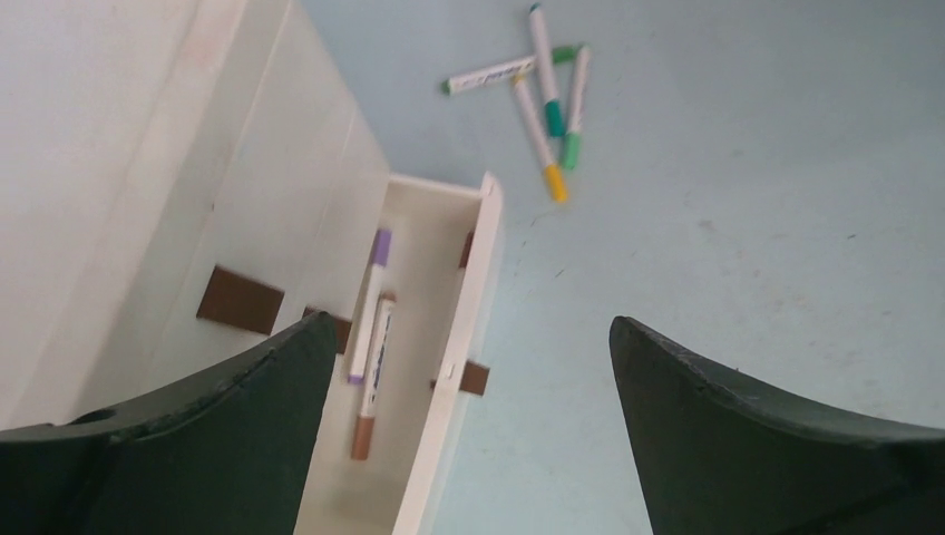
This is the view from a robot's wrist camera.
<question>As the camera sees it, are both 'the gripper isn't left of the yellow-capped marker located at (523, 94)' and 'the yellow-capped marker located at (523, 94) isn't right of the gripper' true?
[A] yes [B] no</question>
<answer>[B] no</answer>
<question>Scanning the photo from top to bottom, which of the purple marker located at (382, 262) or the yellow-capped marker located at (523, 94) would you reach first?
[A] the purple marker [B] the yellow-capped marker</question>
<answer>[B] the yellow-capped marker</answer>
